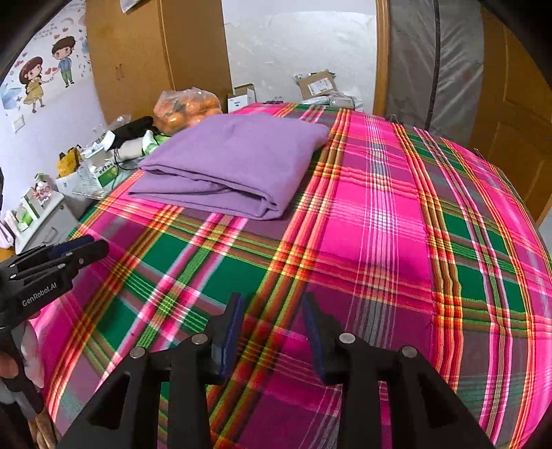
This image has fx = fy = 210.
When pixel 256,130 and pixel 282,70 are compared by camera distance, the farther is pixel 282,70.
For pixel 187,188 versus pixel 370,361, the deeper object is pixel 187,188.
From the viewpoint of this photo, pixel 156,249 is 6.9 inches away.
Looking at pixel 366,191 and pixel 188,132, the one further back is pixel 188,132.
